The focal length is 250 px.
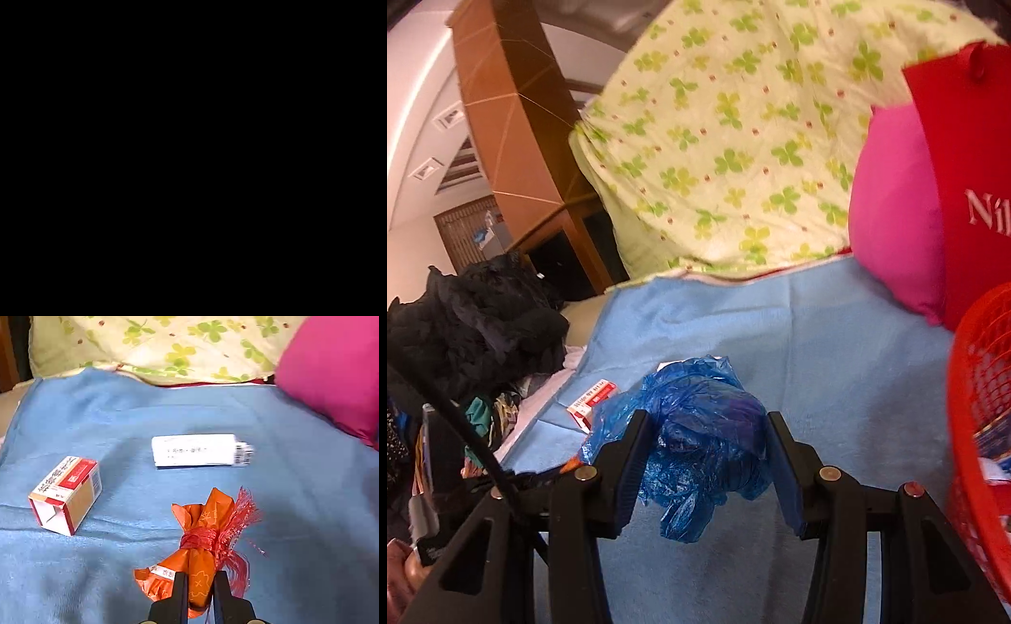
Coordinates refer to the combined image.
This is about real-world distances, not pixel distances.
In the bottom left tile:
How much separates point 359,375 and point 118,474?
46.7 cm

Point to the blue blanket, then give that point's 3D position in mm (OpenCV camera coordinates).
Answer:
(300, 520), at (119, 51, 246)

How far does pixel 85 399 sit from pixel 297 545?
495mm

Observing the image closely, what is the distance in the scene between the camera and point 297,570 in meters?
0.199

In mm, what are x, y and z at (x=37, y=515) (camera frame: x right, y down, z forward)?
(-167, 43, 238)

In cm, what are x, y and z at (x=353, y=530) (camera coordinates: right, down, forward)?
(18.4, 6.0, 23.1)

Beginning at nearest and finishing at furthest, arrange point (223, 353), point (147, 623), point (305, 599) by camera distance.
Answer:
point (147, 623) → point (305, 599) → point (223, 353)

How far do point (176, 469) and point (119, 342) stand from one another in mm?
579

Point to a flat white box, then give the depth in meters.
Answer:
[197,451], 0.312 meters

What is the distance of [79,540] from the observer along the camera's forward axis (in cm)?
24.0

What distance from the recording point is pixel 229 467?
33.0 centimetres

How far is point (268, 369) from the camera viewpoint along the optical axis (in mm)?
792

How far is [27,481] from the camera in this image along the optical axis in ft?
1.088

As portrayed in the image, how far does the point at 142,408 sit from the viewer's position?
509 mm

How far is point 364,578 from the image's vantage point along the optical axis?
181 mm

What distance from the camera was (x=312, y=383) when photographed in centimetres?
49.3

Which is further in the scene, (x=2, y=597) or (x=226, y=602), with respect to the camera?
(x=2, y=597)

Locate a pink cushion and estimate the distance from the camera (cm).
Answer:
(345, 360), 40.2 cm

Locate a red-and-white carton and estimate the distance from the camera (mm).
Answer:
[66, 495], 228 mm

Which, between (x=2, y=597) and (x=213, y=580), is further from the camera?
(x=2, y=597)

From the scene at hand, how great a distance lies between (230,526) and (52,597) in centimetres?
17.5
